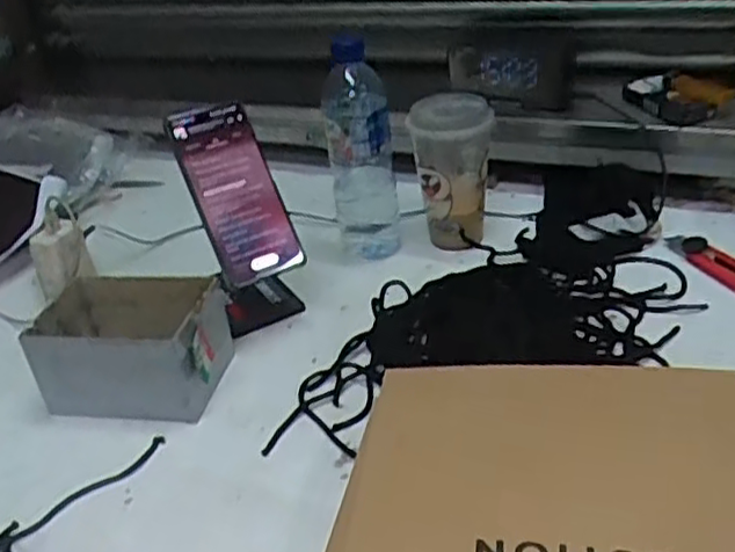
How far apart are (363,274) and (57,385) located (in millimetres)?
305

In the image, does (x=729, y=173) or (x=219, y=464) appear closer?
(x=219, y=464)

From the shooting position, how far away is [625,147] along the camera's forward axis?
807 millimetres

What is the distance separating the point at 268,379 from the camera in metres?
0.664

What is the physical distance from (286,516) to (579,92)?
23.36 inches

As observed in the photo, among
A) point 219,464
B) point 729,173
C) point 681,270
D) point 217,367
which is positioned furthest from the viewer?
point 729,173

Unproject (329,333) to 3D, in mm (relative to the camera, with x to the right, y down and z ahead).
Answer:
(-34, 52, 698)

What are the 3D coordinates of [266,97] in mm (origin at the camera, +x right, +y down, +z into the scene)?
(-150, -262, 1143)

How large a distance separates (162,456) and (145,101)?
802mm

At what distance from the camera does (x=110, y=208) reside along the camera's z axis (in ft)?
3.383

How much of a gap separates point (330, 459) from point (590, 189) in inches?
17.82

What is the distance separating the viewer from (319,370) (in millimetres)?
661

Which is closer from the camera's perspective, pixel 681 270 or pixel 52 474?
pixel 52 474

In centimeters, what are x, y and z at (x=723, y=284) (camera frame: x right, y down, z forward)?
(32.7, 0.8, 71.1)

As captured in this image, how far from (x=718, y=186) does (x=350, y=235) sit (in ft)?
1.316

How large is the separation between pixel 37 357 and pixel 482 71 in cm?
59.3

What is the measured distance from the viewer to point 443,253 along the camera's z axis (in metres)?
0.821

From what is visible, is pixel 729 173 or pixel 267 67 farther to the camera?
pixel 267 67

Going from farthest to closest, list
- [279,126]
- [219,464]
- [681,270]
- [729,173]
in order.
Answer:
[279,126]
[729,173]
[681,270]
[219,464]

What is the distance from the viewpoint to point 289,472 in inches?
22.73

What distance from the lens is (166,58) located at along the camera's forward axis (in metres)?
1.195

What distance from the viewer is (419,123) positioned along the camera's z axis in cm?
75.6

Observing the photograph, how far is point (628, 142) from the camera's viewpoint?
0.801 metres
